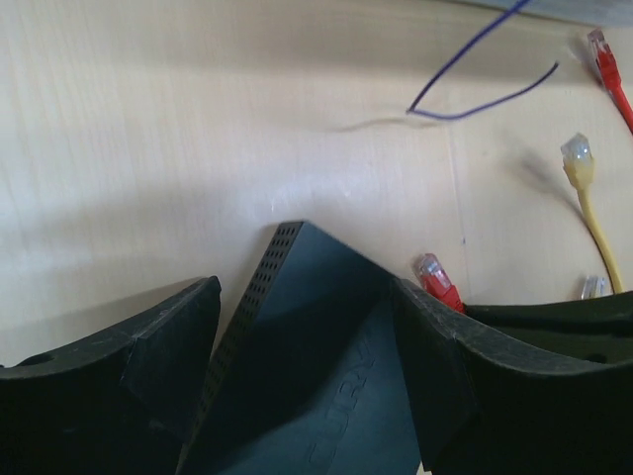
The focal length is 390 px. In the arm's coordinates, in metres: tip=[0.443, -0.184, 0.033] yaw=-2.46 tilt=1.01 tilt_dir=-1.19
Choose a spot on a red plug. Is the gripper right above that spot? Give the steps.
Red plug: pixel (433, 279)
Going straight down, the gripper lands at: (304, 285)
Error right in the picture: about 0.076 m
Error up in the picture: about 0.000 m
Picture right, in the arm's axes = (cos(yaw), sin(yaw)) = (cos(-2.46), sin(-2.46)) = (-0.777, -0.630)
Picture up, in the arm's axes = (-sin(yaw), cos(yaw)) = (0.630, -0.777)
Move = error right * picture right + error up * picture up = 0.076 * (-0.777, -0.630) + 0.000 * (0.630, -0.777) = (-0.059, -0.048) m
Goal = tip + move = (0.443, -0.184) + (-0.059, -0.048) = (0.384, -0.232) m
Distance to move = sqrt((-0.059)^2 + (-0.048)^2) = 0.076 m
Lined up (within 0.02 m)? 0.076 >= 0.02, so no
